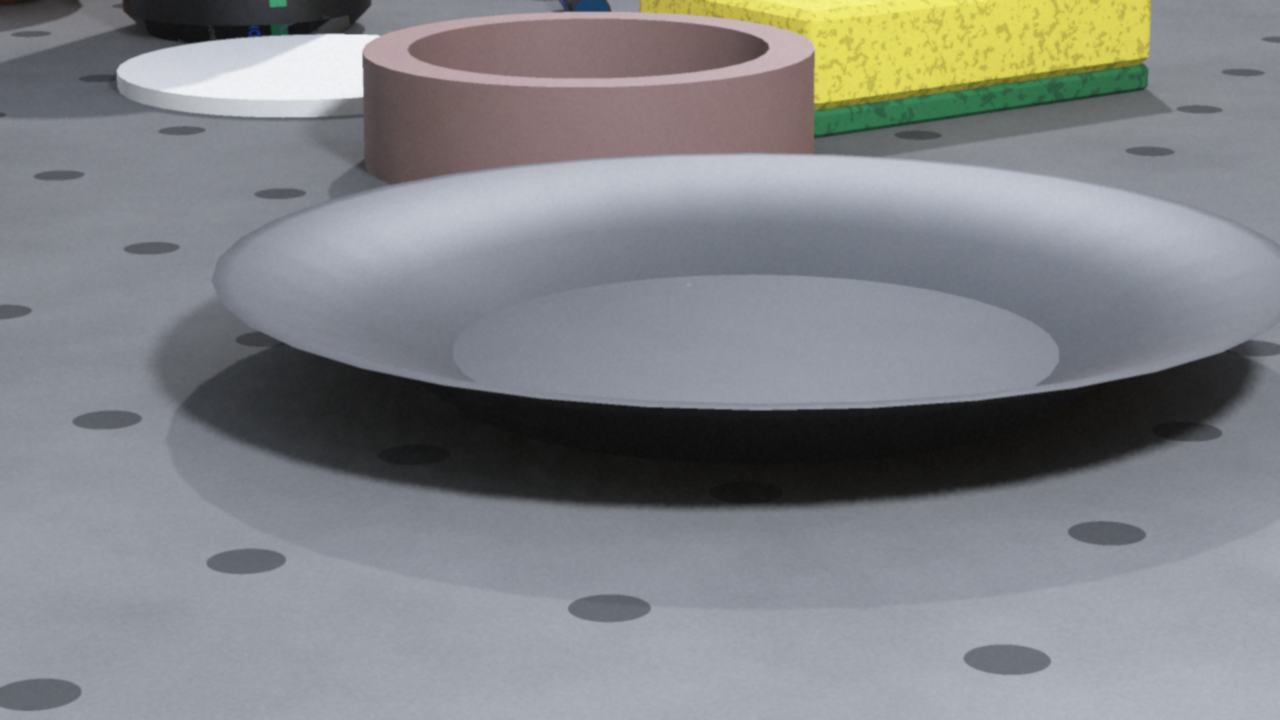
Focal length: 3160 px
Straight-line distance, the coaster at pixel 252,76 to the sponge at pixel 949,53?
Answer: 0.165 metres
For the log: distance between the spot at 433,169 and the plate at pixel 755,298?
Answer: 0.119 metres
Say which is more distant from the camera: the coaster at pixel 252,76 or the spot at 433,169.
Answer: the coaster at pixel 252,76
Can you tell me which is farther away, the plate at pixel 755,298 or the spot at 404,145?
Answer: the spot at 404,145
